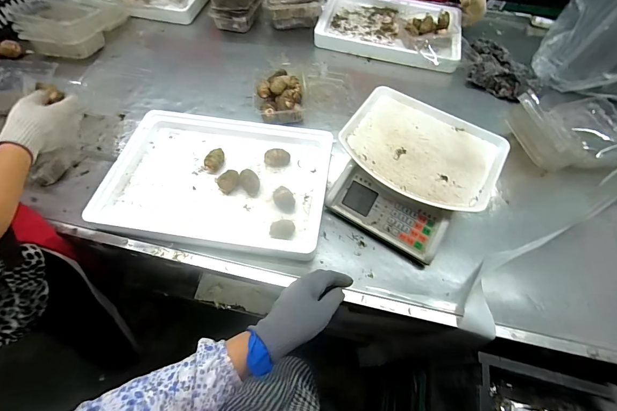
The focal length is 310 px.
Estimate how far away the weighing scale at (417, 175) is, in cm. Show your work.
Endpoints: (338, 134), (490, 201)
True size ≈ 34.8 cm
Size in pixels = √((490 - 338)² + (201 - 134)²) = 166 px
Distance = focal length · true size / size in pixels = 310 · 34.8 / 166 = 65.0 cm
